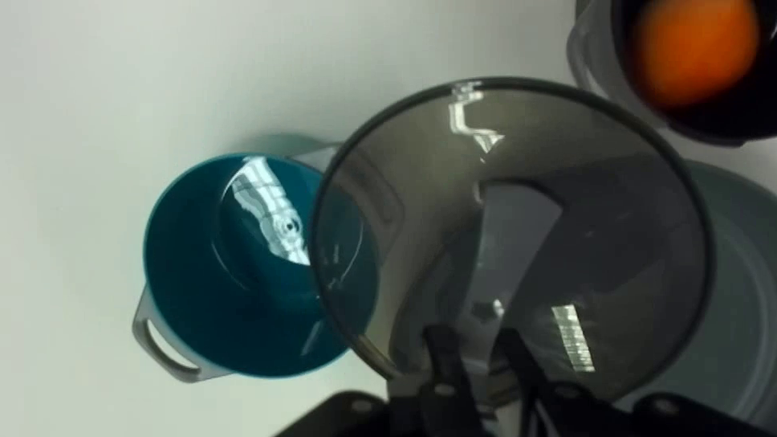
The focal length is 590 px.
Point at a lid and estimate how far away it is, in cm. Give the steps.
Pixel: (516, 191)
Edge pixels: (314, 214), (710, 253)
Size in pixels = sqrt((710 - 314)^2 + (253 - 214)^2) = 398 px
Physical size ≈ 11.1 cm
Depth = focal length * physical size / size in pixels = 590 * 11.1 / 398 = 16.5 cm
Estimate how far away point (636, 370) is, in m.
0.175
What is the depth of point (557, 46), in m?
0.305
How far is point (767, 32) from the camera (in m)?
0.266
